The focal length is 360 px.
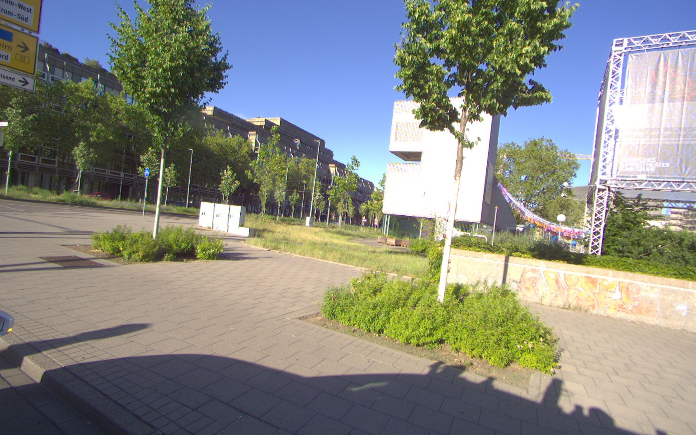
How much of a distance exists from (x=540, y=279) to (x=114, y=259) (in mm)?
9243

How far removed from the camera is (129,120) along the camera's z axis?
53.5m

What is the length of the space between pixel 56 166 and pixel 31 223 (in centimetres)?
5616

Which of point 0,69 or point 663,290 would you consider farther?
point 0,69

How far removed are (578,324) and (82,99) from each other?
208ft

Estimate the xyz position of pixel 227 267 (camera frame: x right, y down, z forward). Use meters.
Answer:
(-2.71, 0.86, 7.97)

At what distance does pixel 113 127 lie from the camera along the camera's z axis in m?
52.2

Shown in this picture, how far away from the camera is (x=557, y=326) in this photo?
605cm

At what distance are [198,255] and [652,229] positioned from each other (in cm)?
1575

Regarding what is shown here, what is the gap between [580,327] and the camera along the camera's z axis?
6098 millimetres

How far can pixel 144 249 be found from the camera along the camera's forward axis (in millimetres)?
7464

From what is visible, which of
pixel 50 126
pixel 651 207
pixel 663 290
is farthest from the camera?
pixel 50 126

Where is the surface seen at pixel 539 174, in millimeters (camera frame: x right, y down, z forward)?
(33968, -9106, 63799)

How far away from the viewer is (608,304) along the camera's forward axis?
24.1ft

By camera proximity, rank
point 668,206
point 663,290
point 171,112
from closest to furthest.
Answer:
point 663,290, point 171,112, point 668,206

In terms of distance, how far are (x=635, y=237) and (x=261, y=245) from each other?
13.2m

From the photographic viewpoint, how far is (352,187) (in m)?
36.9

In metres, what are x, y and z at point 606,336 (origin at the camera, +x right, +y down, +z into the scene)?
(4.10, 1.68, 5.71)

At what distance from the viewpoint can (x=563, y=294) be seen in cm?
773

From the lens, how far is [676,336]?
6.35m

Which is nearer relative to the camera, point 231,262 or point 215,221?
point 231,262

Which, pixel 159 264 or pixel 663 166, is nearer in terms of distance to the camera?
pixel 159 264

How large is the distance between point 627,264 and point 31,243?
1679 centimetres
